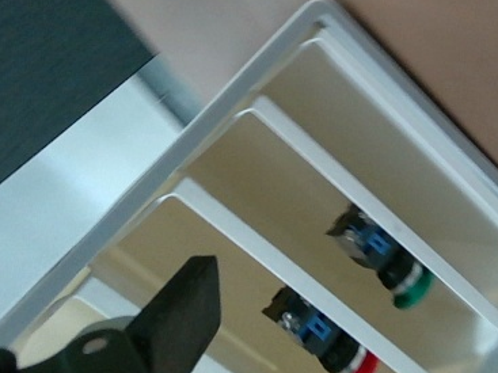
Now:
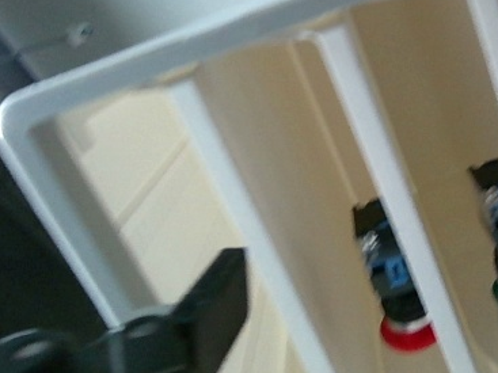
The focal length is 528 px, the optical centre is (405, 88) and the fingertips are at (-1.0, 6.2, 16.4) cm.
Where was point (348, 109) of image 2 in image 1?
[220, 230]
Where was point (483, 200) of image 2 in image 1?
[345, 242]
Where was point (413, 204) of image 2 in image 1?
[303, 270]
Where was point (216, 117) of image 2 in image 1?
[124, 295]
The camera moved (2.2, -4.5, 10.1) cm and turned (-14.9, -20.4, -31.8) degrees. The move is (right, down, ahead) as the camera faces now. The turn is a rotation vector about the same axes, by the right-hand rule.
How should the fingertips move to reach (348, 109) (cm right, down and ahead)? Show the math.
In image 1: (220, 230)
Lens distortion: small
Without the rotation = (220, 230) rotated by (14.9, 20.4, 31.8) degrees = (402, 31)
Shift in y = 31 − 109 = -78 px
Pixels from centre = 31 − 88 = -57 px
Depth = (focal length × move down − pixels from centre × move ahead) / shift = (528 × (-4.5) − (-57) × 10.1) / (-78) = (-2376 − (-575.7)) / (-78) = -1800.3 / (-78) = 23.1 cm
Right of the camera = (x − centre x) × depth / focal length = (348 − 405) × 23.1 / 528 = -2.5 cm
Down from the camera = (y − centre y) × depth / focal length = (109 − 88) × 23.1 / 528 = 0.9 cm
Offset = (right, down, depth) − fingertips = (-2.5, 0.9, 23.1) − (-1.0, 6.2, 16.4) = (-1.5, -5.3, 6.7) cm
Between the fingers? no
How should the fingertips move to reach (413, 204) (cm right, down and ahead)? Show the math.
In image 1: (303, 270)
Lens distortion: small
Without the rotation = (303, 270) rotated by (14.9, 20.4, 31.8) degrees = (446, 104)
Shift in y = 104 − 204 = -100 px
Pixels from centre = 104 − 88 = 16 px
Depth = (focal length × move down − pixels from centre × move ahead) / shift = (528 × (-4.5) − 16 × 10.1) / (-100) = (-2376 − 161.6) / (-100) = -2537.6 / (-100) = 25.4 cm
Right of the camera = (x − centre x) × depth / focal length = (413 − 405) × 25.4 / 528 = 0.4 cm
Down from the camera = (y − centre y) × depth / focal length = (204 − 88) × 25.4 / 528 = 5.6 cm
Offset = (right, down, depth) − fingertips = (0.4, 5.6, 25.4) − (-1.0, 6.2, 16.4) = (1.4, -0.6, 9.0) cm
Between the fingers? no
